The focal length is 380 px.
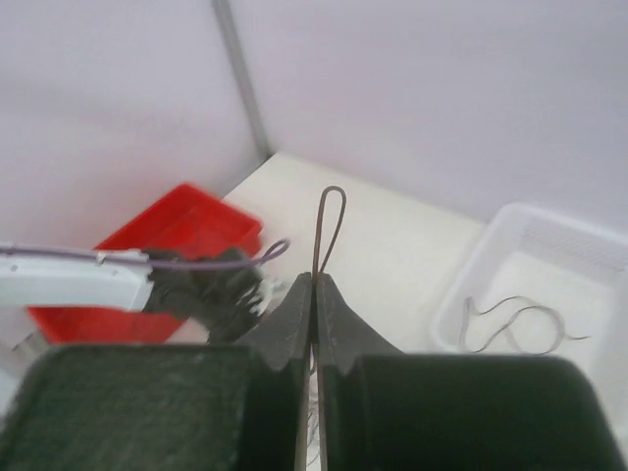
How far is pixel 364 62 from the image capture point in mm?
751

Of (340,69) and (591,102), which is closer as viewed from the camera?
(591,102)

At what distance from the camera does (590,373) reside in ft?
1.934

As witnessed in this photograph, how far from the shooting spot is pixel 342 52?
2.513 feet

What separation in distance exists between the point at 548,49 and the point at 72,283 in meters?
0.691

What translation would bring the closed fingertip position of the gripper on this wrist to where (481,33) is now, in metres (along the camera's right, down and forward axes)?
(0.257, -0.326, 0.437)

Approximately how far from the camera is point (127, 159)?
87.4 centimetres

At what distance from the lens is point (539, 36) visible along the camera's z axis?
543 mm

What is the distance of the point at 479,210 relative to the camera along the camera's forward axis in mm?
818

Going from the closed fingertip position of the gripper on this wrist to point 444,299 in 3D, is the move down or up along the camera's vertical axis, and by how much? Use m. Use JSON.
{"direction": "down", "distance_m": 0.087}

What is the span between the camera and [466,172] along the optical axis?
2.535 feet

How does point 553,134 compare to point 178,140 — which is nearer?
point 553,134

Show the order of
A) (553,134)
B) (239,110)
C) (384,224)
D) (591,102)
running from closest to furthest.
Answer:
(591,102), (553,134), (384,224), (239,110)

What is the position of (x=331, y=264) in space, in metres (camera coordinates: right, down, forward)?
(0.035, 0.064, 0.845)

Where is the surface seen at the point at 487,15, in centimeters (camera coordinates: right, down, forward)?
(25.5, -32.5, 56.6)

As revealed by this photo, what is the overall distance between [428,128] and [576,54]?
0.271m

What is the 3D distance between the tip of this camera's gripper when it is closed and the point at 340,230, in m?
0.767

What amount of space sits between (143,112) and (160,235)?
0.309 meters

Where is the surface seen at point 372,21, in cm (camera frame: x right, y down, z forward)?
(10.2, -38.1, 68.2)

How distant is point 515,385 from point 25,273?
0.463 meters

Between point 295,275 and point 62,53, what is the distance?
1.994 ft

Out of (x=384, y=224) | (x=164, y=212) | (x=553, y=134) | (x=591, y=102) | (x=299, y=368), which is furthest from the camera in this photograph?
(x=164, y=212)

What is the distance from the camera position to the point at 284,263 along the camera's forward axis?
873mm

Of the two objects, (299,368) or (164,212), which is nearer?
(299,368)

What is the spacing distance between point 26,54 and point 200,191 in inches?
16.42

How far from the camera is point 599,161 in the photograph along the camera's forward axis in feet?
1.983

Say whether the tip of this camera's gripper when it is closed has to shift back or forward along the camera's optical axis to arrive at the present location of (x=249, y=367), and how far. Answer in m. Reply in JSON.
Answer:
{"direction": "back", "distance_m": 0.113}
